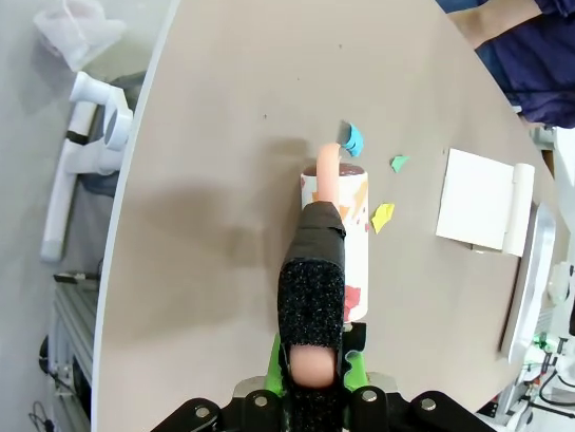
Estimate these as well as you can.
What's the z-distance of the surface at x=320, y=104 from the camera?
10.6 in.
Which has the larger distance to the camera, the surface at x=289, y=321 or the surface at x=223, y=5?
The surface at x=223, y=5.
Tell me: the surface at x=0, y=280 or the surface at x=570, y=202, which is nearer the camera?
The surface at x=0, y=280.
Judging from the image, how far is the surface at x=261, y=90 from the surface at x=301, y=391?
7.4 in.
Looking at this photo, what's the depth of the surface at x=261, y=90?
9.2 in.
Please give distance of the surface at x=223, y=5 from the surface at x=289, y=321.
7.7 in.
